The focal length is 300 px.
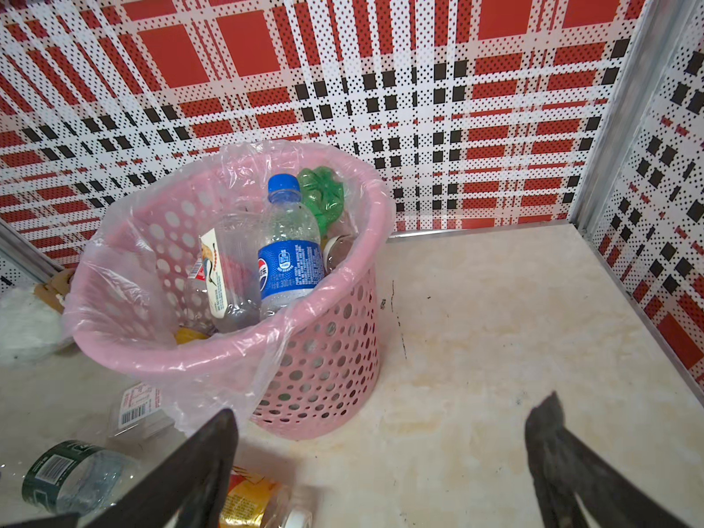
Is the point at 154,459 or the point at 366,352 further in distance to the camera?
the point at 154,459

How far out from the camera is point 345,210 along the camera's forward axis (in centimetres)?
31.0

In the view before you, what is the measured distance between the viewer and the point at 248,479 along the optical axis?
32.8 cm

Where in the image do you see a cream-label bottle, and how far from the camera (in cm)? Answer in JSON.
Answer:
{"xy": [219, 274], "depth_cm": 28.0}

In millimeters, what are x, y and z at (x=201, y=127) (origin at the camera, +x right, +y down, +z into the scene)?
(-252, -217, 523)

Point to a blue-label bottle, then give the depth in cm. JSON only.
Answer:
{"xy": [290, 261], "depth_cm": 25.8}

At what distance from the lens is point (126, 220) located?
304mm

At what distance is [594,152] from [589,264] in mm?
182

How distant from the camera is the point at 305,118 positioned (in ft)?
1.64

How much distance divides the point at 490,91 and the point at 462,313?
0.33m

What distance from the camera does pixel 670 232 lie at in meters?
0.38

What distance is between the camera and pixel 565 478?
73mm

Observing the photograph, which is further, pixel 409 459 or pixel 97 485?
pixel 97 485

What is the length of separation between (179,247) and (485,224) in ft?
1.81

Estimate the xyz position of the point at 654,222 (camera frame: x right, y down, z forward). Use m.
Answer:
(0.451, -0.058, 0.402)

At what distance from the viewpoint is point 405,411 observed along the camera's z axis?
0.39 meters

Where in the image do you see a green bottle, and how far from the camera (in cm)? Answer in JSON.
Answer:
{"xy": [321, 192], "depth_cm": 31.5}

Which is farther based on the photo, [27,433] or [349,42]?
[27,433]

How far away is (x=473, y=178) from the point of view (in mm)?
551

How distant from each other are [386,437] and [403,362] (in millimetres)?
97
